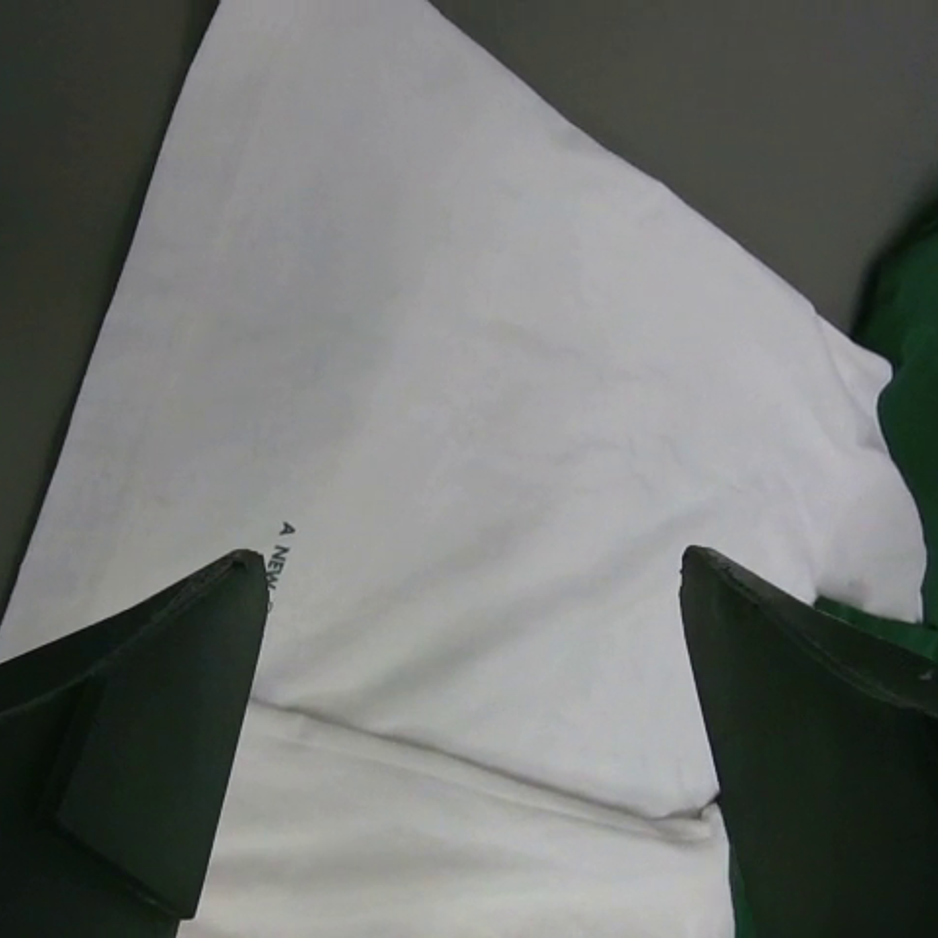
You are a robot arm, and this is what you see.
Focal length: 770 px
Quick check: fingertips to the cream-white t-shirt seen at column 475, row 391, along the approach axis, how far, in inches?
Estimated 5.2 inches.
